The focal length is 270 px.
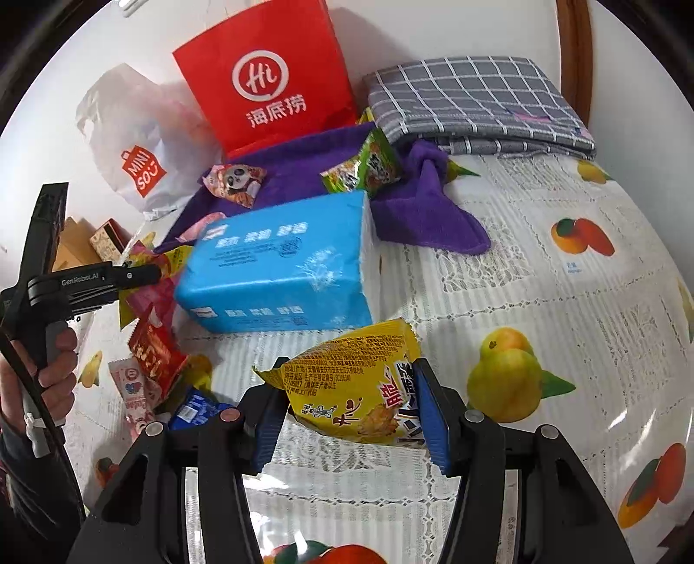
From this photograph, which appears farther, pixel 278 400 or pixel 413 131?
pixel 413 131

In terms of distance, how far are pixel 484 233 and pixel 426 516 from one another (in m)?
0.21

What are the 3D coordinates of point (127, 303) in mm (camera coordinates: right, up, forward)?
(-207, -7, 181)

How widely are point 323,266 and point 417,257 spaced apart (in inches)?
3.70

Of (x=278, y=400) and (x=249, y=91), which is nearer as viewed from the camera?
(x=278, y=400)

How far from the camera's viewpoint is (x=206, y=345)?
0.21 metres

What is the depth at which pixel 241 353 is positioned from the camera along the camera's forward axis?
0.20 metres

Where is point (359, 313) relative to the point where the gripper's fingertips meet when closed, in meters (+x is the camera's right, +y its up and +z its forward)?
(0.003, 0.025, 0.043)

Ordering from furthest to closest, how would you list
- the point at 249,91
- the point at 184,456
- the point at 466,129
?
the point at 249,91, the point at 466,129, the point at 184,456

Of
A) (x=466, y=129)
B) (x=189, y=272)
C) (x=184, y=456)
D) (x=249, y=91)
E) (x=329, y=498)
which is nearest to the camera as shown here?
(x=184, y=456)

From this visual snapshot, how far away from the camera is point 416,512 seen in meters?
0.11

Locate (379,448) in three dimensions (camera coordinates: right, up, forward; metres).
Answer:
(0.016, -0.090, 0.138)

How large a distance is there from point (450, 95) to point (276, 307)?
1.239 ft

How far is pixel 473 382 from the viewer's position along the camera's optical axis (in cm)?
14.7

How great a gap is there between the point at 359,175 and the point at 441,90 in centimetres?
25.1

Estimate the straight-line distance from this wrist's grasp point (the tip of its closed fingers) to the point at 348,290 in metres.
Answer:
0.05

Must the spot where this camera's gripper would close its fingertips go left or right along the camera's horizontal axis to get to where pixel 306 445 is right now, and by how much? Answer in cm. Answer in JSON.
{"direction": "left", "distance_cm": 3.0}

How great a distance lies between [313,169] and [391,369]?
318 mm

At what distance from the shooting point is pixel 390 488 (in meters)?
0.12

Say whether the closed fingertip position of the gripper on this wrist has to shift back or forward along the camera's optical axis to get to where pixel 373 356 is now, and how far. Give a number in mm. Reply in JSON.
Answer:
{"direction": "back", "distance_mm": 27}

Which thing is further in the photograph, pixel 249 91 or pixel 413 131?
pixel 249 91

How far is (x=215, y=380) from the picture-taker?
0.621 ft

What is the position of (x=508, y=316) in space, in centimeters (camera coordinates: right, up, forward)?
(11.0, -1.5, 16.5)

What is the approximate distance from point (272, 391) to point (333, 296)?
0.267 ft

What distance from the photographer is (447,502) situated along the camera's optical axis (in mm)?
109

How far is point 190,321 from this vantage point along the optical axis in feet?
0.77

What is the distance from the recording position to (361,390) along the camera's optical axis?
0.09 meters
